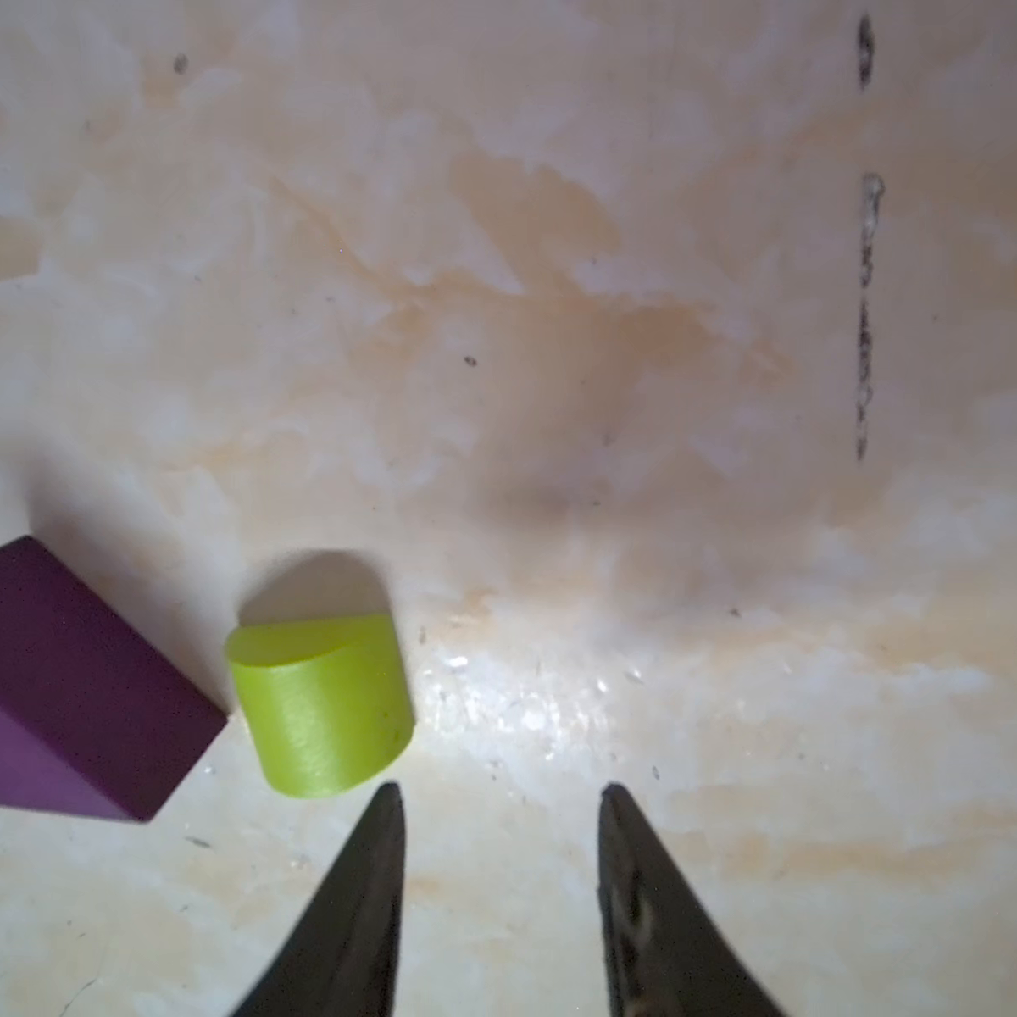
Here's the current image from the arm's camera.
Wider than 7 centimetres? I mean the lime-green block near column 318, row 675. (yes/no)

no

